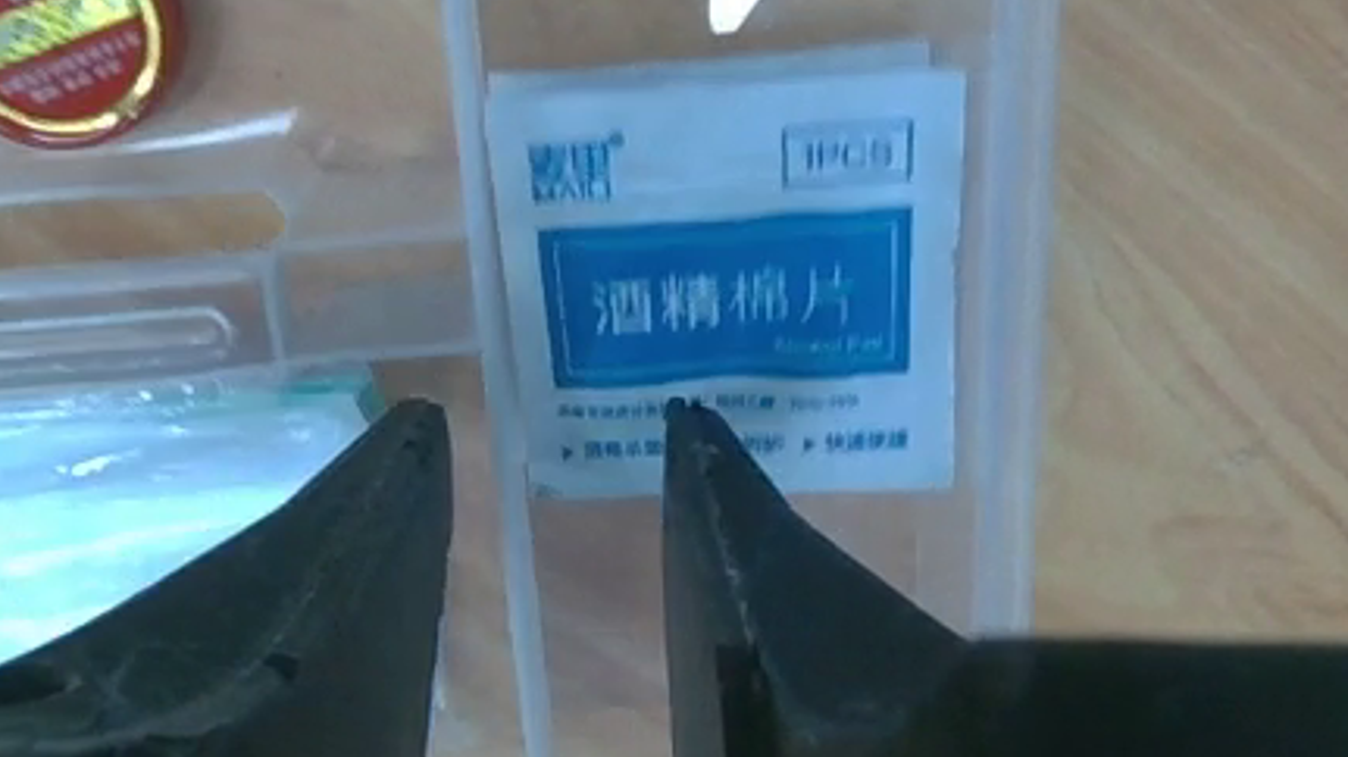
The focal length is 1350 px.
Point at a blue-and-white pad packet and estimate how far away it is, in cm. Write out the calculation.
Pixel: (724, 189)
Opposite edges: (504, 275), (954, 266)
Apparent size = √((954 − 504)² + (275 − 266)²) = 450 px
Real size ≈ 5.1 cm
Distance from the camera = focal length × real size / apparent size = 1350 × 5.1 / 450 = 15.3 cm
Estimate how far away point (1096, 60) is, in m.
0.155
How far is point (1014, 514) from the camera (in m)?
0.173
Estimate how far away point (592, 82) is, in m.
0.149
